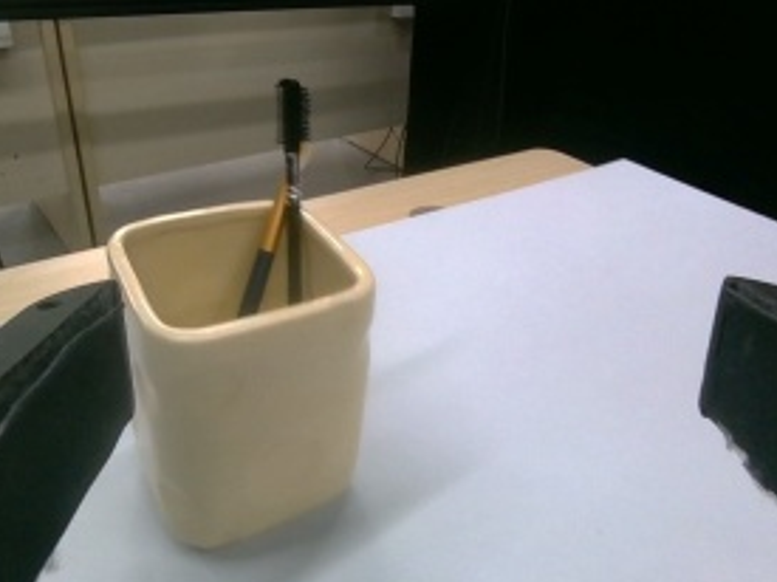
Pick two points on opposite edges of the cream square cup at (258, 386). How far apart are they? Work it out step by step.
Actual size ≈ 13.0 cm
Endpoints: (231, 205), (279, 523)
Size in the image = √((279 − 231)² + (523 − 205)²) = 322 px
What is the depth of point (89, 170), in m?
1.45
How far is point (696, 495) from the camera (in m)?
0.28
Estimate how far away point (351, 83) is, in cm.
180.8
